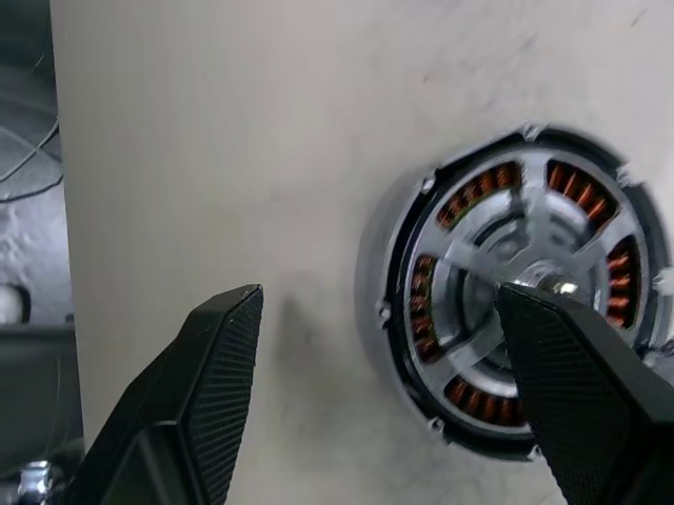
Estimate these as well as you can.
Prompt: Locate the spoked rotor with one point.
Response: [516, 268]

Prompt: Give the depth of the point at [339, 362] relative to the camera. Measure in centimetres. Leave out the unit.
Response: 13.0

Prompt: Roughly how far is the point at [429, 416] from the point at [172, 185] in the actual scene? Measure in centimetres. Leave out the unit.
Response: 9.8

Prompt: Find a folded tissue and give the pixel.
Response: Folded tissue not visible.

